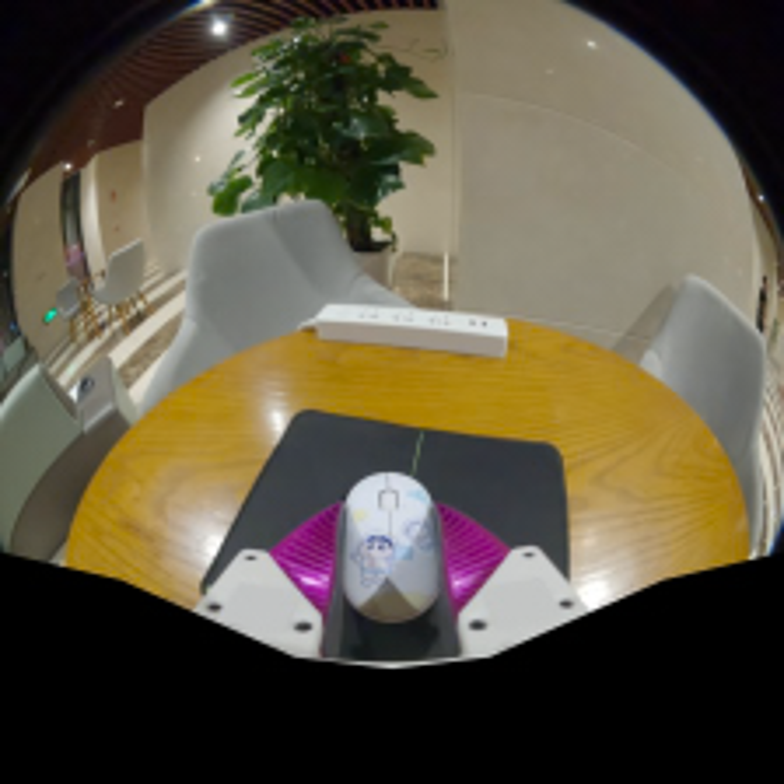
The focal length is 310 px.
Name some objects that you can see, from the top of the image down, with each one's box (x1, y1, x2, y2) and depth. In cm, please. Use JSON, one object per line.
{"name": "gray chair", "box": [140, 200, 410, 413], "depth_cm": 82.3}
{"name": "white power strip", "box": [301, 304, 508, 357], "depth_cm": 36.7}
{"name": "black mouse pad", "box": [200, 410, 570, 592], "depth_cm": 21.0}

